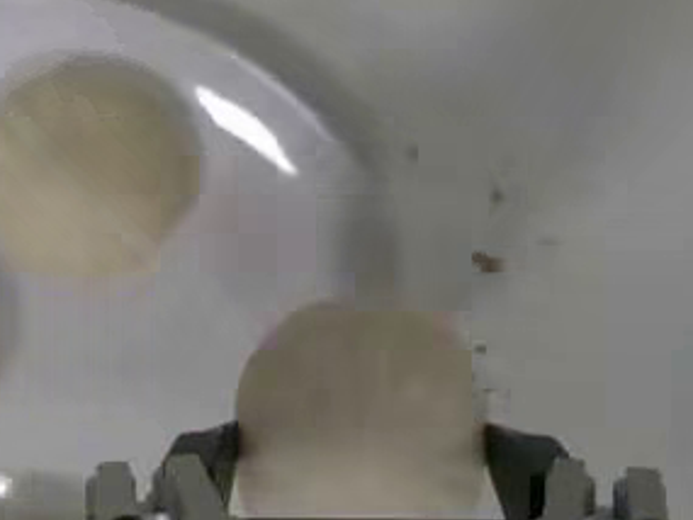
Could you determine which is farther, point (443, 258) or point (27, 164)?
point (443, 258)

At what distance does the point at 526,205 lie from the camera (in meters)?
0.428

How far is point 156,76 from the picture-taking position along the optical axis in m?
0.378

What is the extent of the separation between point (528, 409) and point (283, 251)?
157mm

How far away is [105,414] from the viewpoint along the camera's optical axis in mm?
371

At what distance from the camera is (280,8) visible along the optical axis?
39.6cm

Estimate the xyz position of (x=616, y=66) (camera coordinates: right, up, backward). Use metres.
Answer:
(0.149, 0.107, -0.443)

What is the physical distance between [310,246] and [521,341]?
12.6 cm

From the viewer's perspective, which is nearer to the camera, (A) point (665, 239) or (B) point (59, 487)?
(B) point (59, 487)

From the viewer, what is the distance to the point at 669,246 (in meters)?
0.449

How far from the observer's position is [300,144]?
1.306 feet

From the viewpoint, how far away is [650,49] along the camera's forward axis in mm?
449

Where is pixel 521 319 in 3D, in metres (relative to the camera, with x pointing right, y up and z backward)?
(0.093, -0.032, -0.427)

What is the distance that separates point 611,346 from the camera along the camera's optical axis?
0.439 m

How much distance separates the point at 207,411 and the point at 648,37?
0.314 metres

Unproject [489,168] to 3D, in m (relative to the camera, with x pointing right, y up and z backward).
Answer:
(0.076, 0.048, -0.423)

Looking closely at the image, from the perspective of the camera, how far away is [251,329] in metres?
0.386

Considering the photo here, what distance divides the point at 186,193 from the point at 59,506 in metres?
0.156

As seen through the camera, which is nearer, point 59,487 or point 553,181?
point 59,487

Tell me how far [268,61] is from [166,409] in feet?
0.580

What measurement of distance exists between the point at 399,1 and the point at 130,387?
0.776 feet
